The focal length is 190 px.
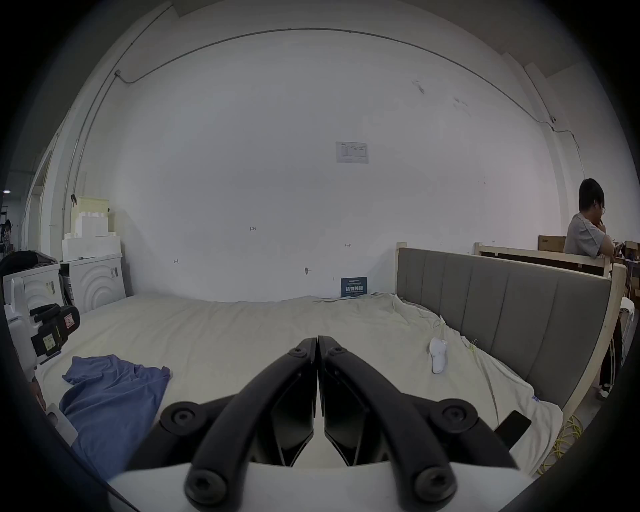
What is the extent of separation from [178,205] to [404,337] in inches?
63.08

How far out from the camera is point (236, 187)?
114.2 centimetres

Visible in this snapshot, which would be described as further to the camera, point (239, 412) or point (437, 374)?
point (437, 374)

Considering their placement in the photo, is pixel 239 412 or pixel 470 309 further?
pixel 470 309

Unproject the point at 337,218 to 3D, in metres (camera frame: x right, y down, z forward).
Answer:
(0.111, -0.247, 1.202)

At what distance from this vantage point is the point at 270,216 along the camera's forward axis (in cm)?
117.5

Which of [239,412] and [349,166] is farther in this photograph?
[349,166]

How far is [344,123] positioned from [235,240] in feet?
3.672

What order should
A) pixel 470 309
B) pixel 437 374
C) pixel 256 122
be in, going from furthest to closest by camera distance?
pixel 256 122 → pixel 470 309 → pixel 437 374

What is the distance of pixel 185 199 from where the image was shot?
44.11 inches

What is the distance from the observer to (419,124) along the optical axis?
1.158m

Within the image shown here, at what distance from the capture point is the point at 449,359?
0.430 m

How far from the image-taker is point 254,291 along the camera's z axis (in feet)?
3.959

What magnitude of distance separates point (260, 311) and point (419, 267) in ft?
2.855

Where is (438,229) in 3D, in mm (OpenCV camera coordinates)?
(894, -207, 1251)

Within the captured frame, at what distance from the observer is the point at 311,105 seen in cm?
110.8

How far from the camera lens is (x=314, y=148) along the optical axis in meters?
1.148

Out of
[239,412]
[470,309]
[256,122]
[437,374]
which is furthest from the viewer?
[256,122]

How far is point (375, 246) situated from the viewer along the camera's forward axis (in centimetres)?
123.3

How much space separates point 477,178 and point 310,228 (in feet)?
5.171

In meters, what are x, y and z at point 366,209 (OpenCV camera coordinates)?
(0.304, -0.314, 1.208)

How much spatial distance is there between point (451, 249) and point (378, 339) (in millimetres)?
1115

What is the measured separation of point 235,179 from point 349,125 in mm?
894
